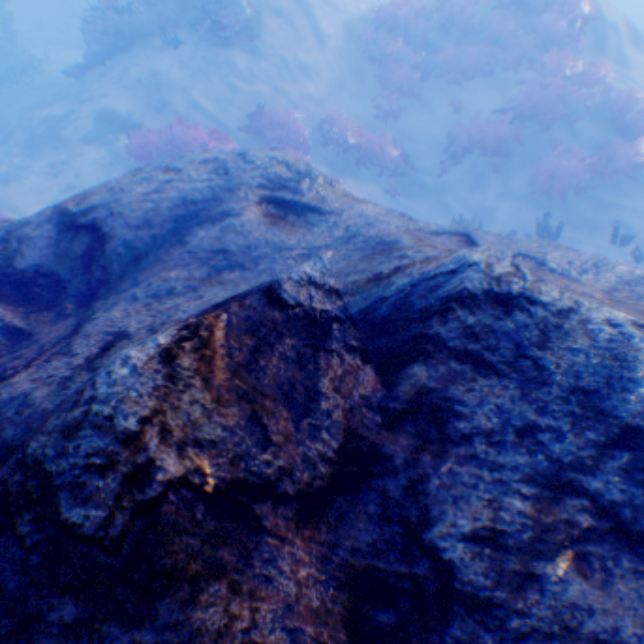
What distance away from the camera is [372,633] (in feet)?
9.70

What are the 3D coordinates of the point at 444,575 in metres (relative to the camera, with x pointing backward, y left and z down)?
(-3.11, -0.65, 1.35)

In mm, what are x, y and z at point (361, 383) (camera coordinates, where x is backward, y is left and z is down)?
(-3374, -225, 356)

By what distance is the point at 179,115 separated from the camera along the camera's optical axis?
16.0m

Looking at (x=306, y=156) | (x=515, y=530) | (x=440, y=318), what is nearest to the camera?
(x=515, y=530)

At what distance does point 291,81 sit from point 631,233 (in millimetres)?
9862

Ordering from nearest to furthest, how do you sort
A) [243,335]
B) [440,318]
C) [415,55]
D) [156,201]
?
1. [243,335]
2. [440,318]
3. [156,201]
4. [415,55]

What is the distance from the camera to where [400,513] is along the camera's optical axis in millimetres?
3276

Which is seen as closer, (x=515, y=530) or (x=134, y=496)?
(x=134, y=496)

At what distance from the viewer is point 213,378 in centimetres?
274

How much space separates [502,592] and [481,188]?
47.8 feet

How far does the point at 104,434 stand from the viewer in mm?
2389

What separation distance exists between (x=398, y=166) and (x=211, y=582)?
15541 mm

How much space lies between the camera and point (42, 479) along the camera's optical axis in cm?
241

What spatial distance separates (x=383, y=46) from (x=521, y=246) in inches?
566

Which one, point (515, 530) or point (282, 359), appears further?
point (515, 530)

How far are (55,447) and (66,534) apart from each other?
345mm

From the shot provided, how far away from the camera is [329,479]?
3191 millimetres

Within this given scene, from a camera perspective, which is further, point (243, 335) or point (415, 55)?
point (415, 55)

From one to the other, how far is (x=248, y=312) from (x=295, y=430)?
2.15 ft

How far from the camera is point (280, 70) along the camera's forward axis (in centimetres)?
1732

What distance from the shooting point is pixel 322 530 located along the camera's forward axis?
319cm

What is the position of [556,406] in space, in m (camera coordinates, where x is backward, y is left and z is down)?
(-3.60, -1.42, 0.52)
